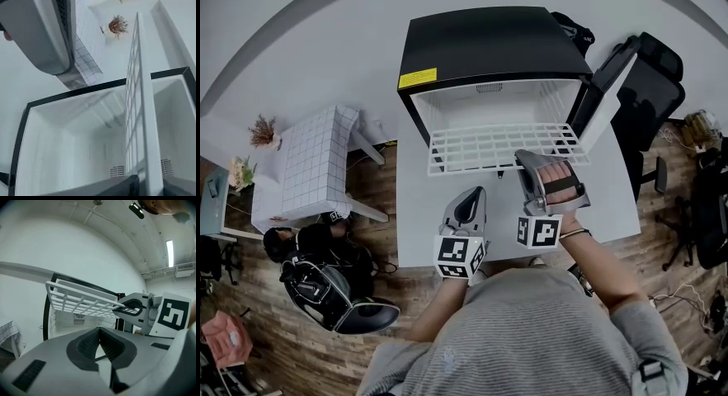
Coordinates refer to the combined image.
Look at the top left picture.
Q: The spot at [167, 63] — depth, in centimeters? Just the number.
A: 108.8
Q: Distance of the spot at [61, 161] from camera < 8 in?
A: Nope
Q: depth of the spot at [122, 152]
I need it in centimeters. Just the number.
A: 44.1
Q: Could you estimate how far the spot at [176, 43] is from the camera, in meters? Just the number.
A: 1.165
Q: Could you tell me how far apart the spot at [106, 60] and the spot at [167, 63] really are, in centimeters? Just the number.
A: 58.9
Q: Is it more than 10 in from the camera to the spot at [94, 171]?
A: Yep
